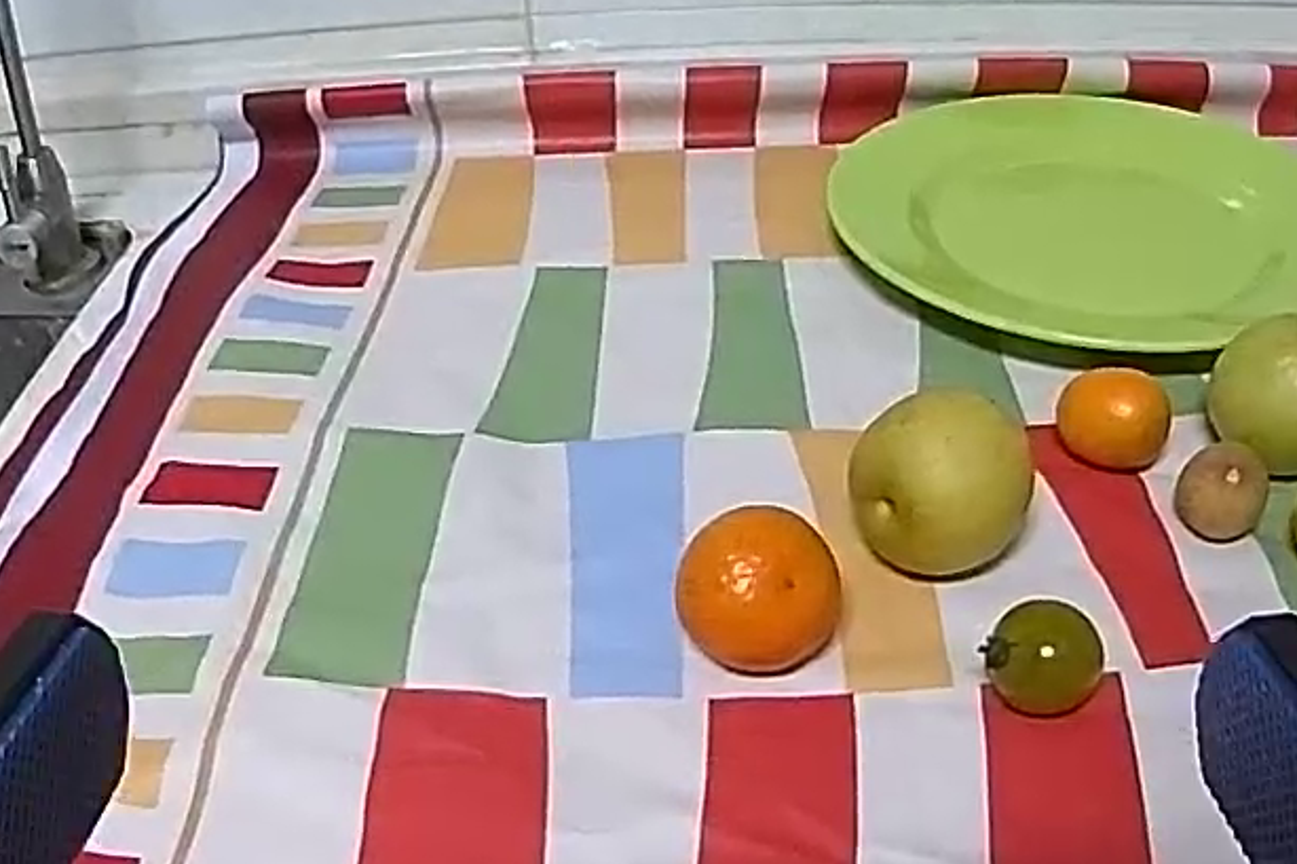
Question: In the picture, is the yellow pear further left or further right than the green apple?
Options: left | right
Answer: left

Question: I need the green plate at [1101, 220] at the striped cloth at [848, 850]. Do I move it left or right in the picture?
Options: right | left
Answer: left

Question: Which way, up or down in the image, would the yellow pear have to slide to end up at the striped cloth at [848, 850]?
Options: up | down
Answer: down

